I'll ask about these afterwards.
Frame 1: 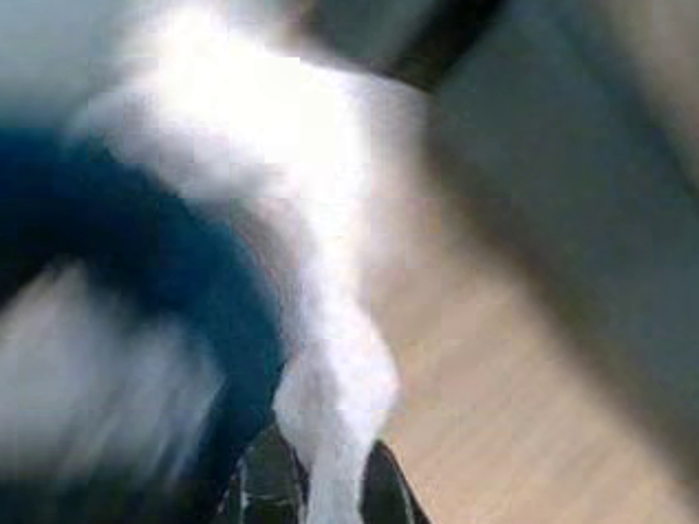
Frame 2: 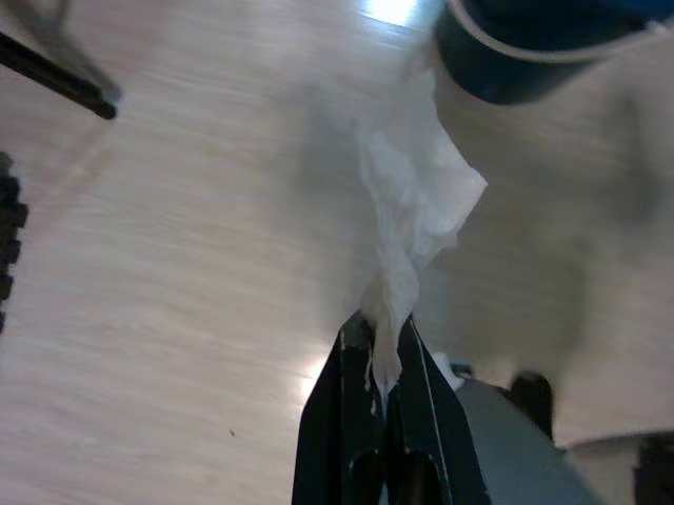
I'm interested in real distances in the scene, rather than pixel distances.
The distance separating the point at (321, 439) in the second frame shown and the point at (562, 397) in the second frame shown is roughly twenty-six inches.
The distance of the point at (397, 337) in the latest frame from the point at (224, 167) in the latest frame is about twenty-two inches.
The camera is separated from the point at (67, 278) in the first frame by nineteen inches.
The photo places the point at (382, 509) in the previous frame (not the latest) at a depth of three inches.
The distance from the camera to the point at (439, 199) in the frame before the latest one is thirty-four inches.
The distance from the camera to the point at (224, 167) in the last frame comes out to twenty-three inches.
